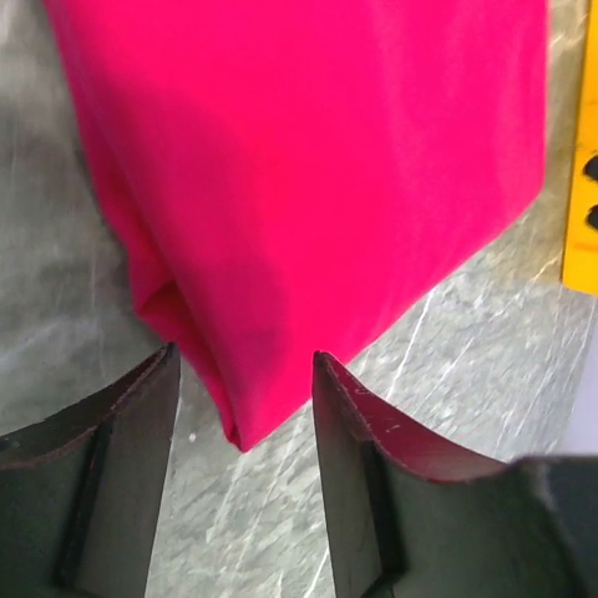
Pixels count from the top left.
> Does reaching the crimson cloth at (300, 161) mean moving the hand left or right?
right
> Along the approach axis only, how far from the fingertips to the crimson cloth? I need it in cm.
6.4
